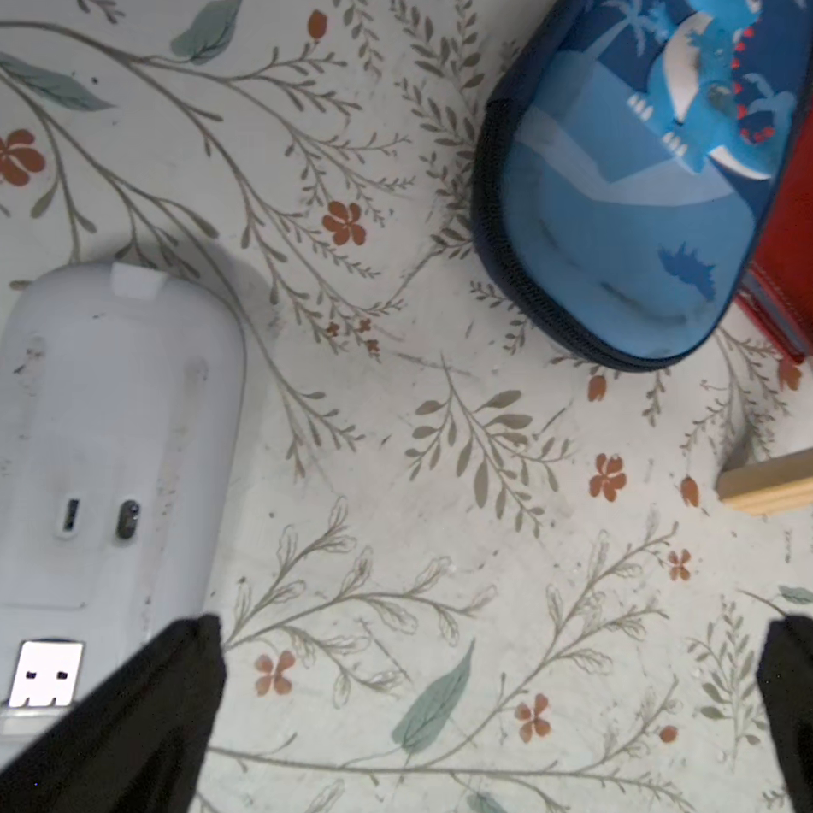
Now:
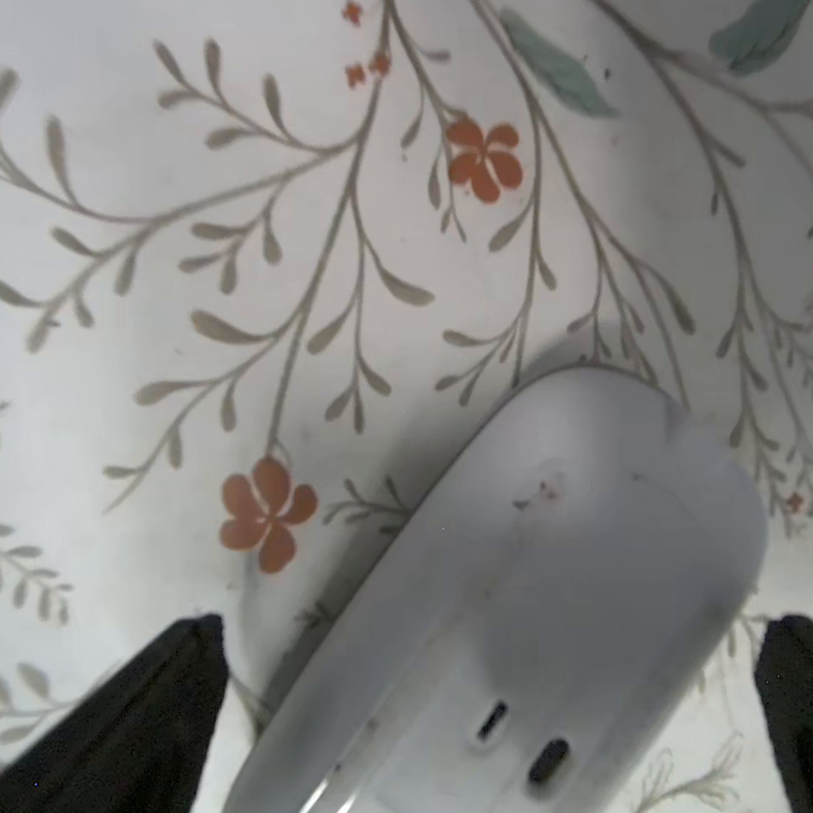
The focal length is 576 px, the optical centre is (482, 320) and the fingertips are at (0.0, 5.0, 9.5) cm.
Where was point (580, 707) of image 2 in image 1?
[130, 473]
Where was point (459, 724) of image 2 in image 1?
[46, 529]
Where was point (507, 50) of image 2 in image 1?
[6, 79]
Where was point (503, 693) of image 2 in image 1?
[70, 493]
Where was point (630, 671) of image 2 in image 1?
[154, 433]
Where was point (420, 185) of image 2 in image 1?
out of view
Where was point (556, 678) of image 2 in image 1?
[104, 464]
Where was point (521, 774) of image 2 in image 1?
[109, 536]
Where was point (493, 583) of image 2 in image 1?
[24, 428]
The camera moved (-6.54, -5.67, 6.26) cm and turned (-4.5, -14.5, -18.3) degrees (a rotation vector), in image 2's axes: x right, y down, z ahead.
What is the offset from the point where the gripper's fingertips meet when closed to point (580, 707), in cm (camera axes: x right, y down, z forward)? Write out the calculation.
Same point in image 1: (130, 473)
Lens distortion: small
Without the rotation = (130, 473) rotated by (4.5, 14.5, 18.3) degrees = (288, 330)
Disparity in y = 330 − 707 = -377 px
Pixels from centre = 330 − 320 = 10 px
Depth = (focal length × move down − pixels from centre × move ahead) ÷ disparity = (576 × (-5.67) − 10 × 6.26) ÷ (-377) = (-3265.92 − 62.6) ÷ (-377) = -3328.52 ÷ (-377) = 8.8 cm
Right of the camera ≈ 1.5 cm
Down from the camera ≈ 5.6 cm
Offset = (right, down, depth) − fingertips = (1.5, 5.6, 8.8) − (0.0, 5.0, 9.5) = (1.5, 0.6, -0.7) cm
Between the fingers? yes
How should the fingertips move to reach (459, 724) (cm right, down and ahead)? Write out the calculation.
Same point in image 1: (46, 529)
Lens distortion: small
Without the rotation = (46, 529) rotated by (4.5, 14.5, 18.3) degrees = (217, 351)
Disparity in y = 351 − 724 = -373 px
Pixels from centre = 351 − 320 = 31 px
Depth = (focal length × move down − pixels from centre × move ahead) ÷ disparity = (576 × (-5.67) − 31 × 6.26) ÷ (-373) = (-3265.92 − 194.06) ÷ (-373) = -3459.98 ÷ (-373) = 9.3 cm
Right of the camera ≈ -0.4 cm
Down from the camera ≈ 6.1 cm
Offset = (right, down, depth) − fingertips = (-0.4, 6.1, 9.3) − (0.0, 5.0, 9.5) = (-0.4, 1.1, -0.2) cm
Between the fingers? yes
